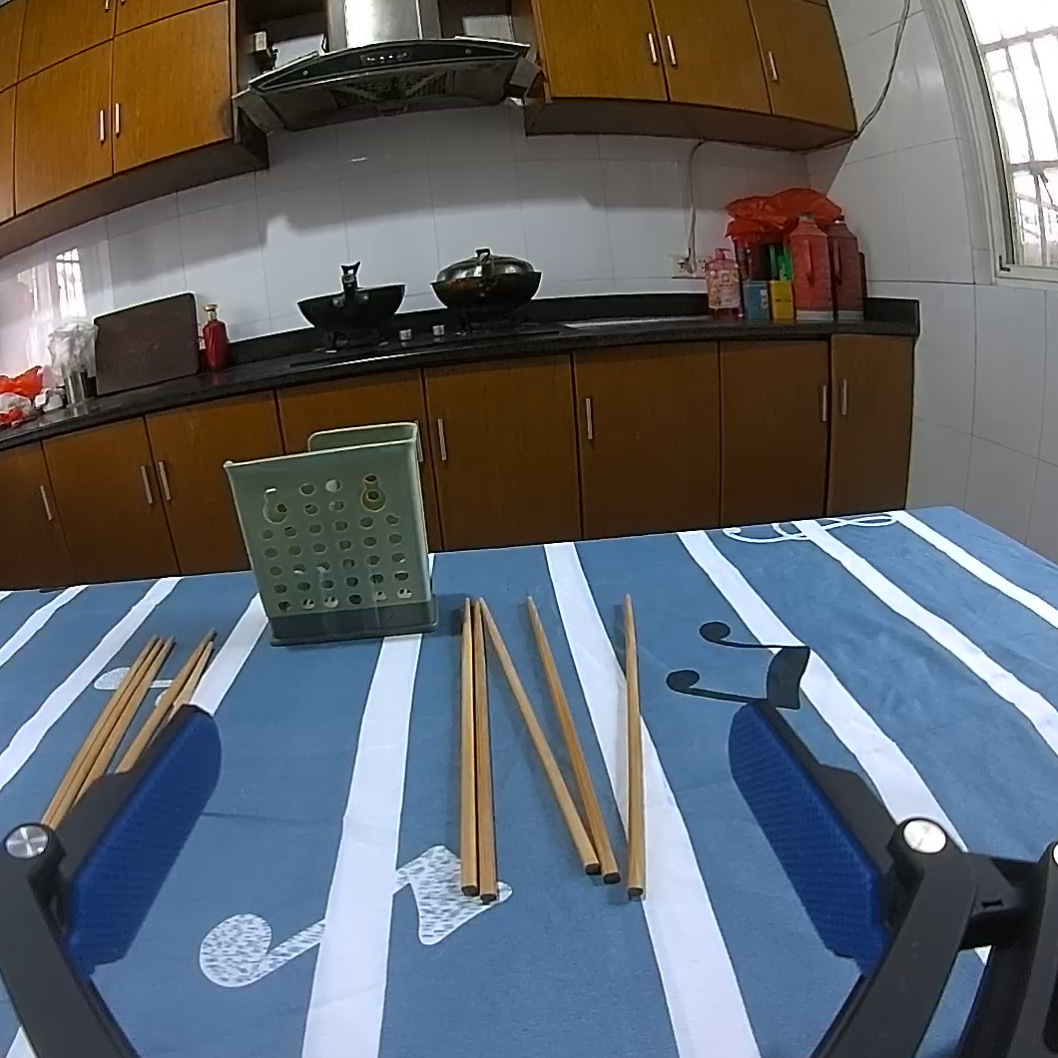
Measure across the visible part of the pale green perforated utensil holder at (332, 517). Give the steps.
Physical size ~ 12.7 cm
Opposite edges: (246, 544), (424, 525)
Size in pixels = sqrt((424 - 246)**2 + (544 - 525)**2) = 179 px
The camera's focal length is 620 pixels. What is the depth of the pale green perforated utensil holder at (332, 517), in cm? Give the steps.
Distance from the camera = focal length * physical size / size in pixels = 620 * 12.7 / 179 = 44.0 cm
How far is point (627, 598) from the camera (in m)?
0.450
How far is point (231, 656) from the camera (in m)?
0.429
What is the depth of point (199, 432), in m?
1.463
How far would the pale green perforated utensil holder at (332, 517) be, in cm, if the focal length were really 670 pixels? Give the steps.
Distance from the camera = focal length * physical size / size in pixels = 670 * 12.7 / 179 = 47.5 cm
